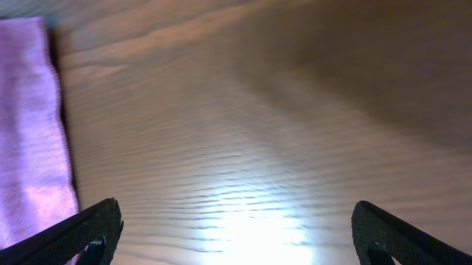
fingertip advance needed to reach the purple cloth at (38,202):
5.0 in
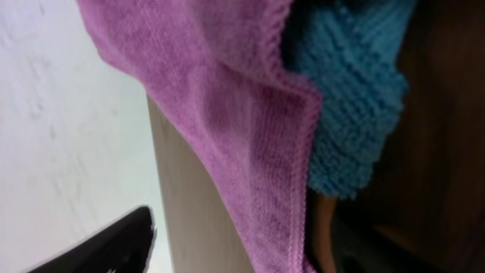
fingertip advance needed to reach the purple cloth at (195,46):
1.5 in
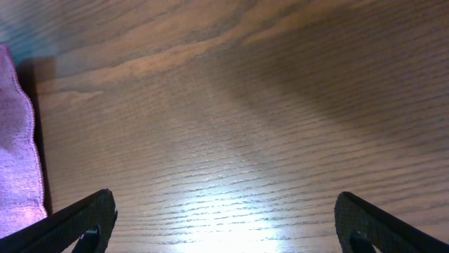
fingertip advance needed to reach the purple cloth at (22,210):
4.2 in
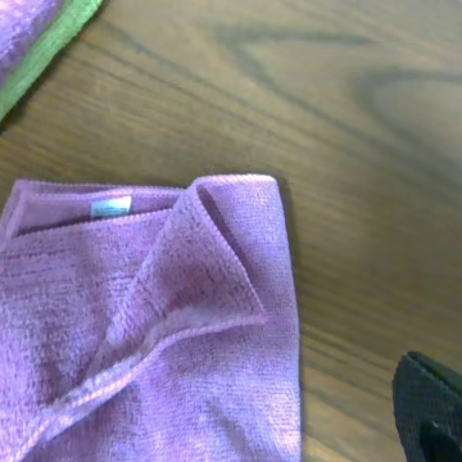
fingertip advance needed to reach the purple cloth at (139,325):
3.5 in
